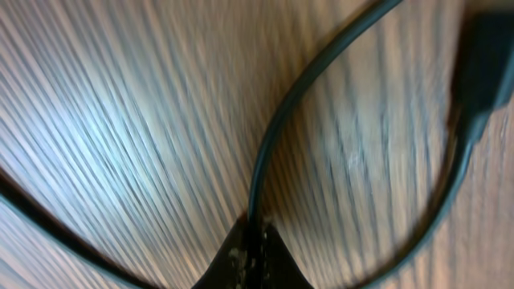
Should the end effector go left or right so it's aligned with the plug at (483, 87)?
For the plug at (483, 87), it's right.
